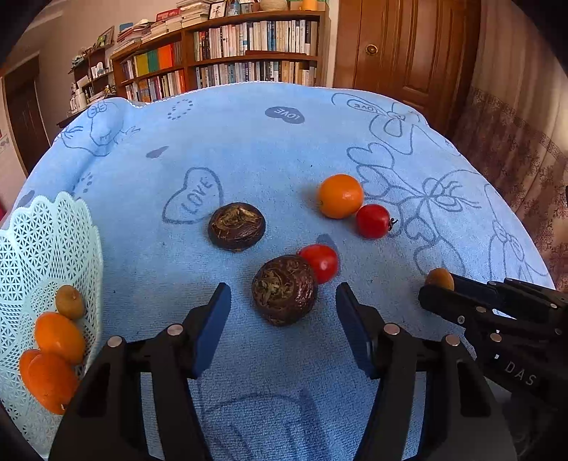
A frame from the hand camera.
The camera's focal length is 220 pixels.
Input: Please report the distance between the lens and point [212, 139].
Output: Approximately 0.264 m.
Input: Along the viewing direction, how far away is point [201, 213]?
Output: Approximately 0.179 m.
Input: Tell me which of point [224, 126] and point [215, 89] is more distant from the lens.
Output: Point [215, 89].
